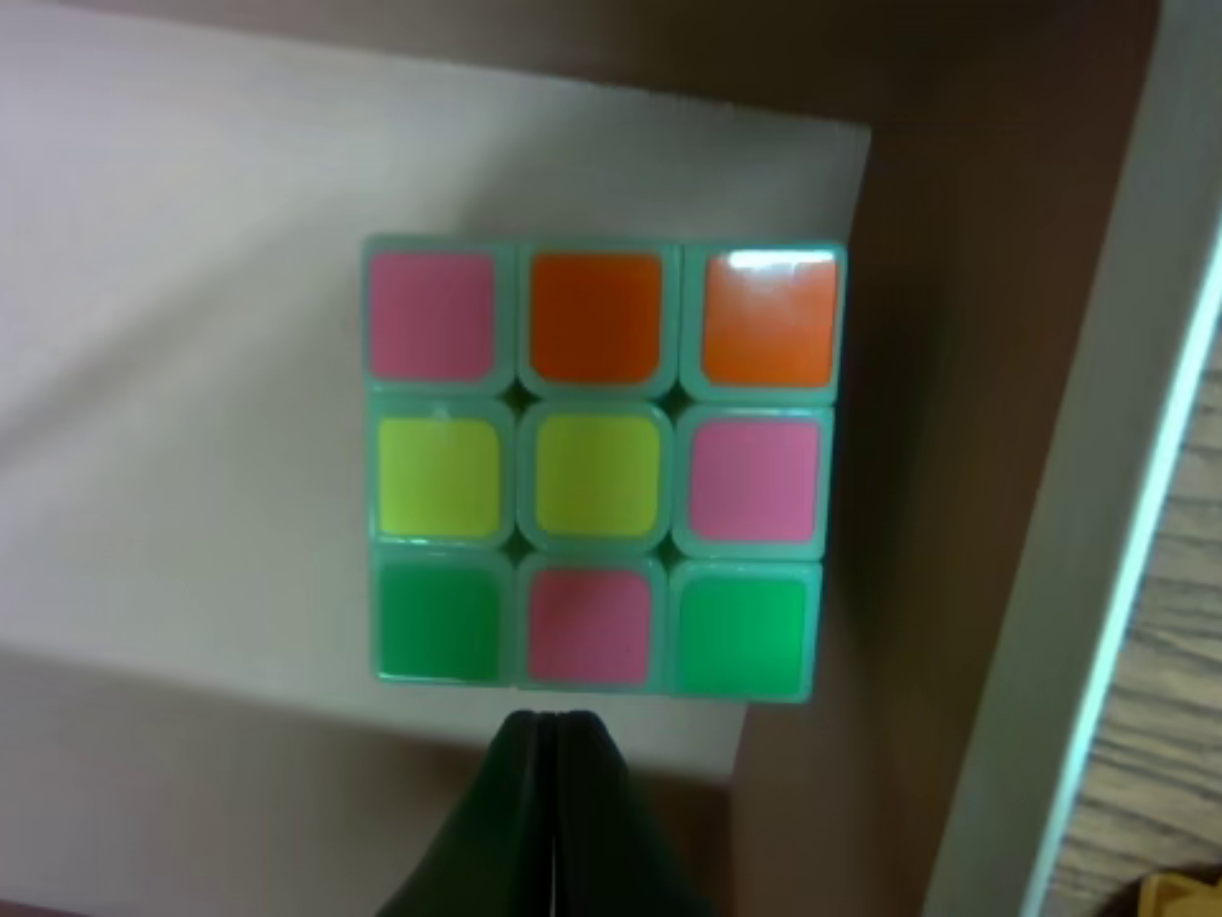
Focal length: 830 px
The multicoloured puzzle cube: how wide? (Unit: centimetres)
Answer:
5.3
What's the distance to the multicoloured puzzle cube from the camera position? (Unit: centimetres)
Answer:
9.4
